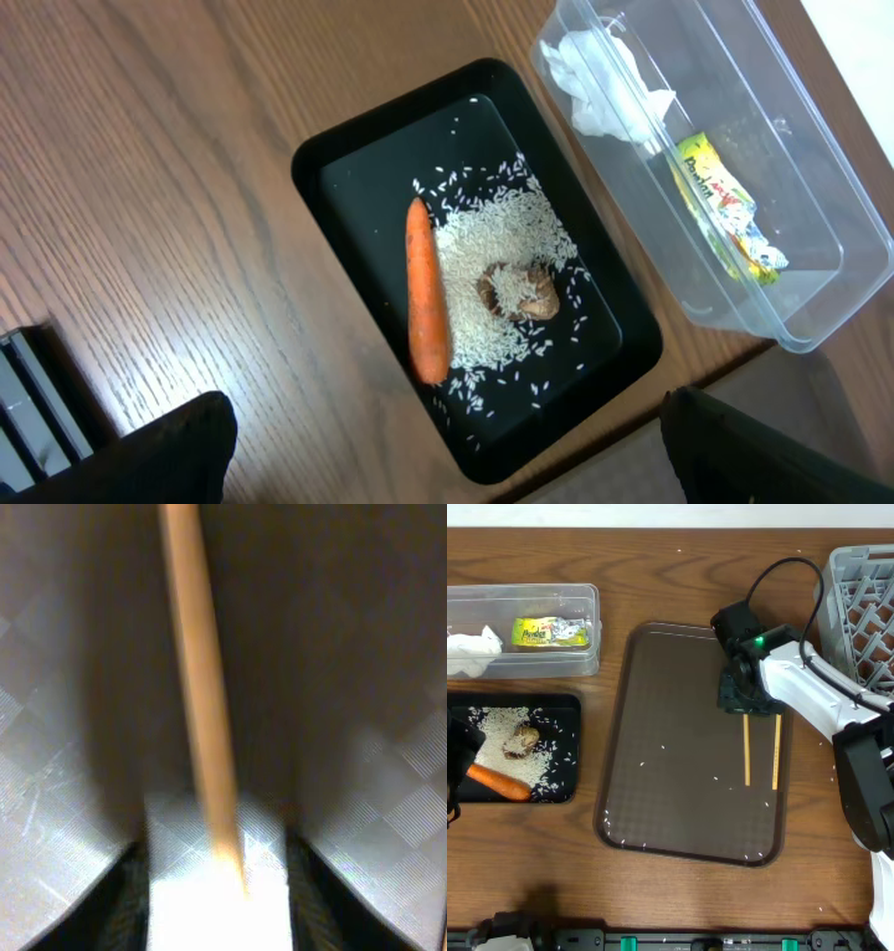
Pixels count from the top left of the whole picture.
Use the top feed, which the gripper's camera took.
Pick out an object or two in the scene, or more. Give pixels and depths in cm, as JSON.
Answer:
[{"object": "black tray", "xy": [349, 167], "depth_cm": 34.8}, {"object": "carrot", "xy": [425, 293], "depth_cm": 33.1}]

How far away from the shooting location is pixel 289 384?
12.81 inches

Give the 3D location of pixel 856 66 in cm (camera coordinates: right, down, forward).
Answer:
(42.7, -19.6, 47.3)

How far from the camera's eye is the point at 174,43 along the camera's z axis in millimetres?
329

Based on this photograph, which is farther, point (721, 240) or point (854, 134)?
point (854, 134)

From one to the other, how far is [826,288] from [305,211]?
1.349ft

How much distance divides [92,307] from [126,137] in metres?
0.119

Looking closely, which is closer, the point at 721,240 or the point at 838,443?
the point at 721,240

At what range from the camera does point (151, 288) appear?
31.1 cm

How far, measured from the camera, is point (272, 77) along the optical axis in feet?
1.125

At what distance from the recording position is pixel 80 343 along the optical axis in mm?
299

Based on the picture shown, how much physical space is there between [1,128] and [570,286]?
42.3cm

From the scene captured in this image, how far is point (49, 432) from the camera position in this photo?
27.5cm

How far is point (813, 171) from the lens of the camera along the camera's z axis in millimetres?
361

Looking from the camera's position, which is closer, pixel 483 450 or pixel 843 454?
pixel 483 450

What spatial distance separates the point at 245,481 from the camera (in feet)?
1.026

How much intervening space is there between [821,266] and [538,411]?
0.269m

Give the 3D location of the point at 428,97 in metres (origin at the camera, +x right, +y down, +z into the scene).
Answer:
(-0.018, -0.120, 0.349)
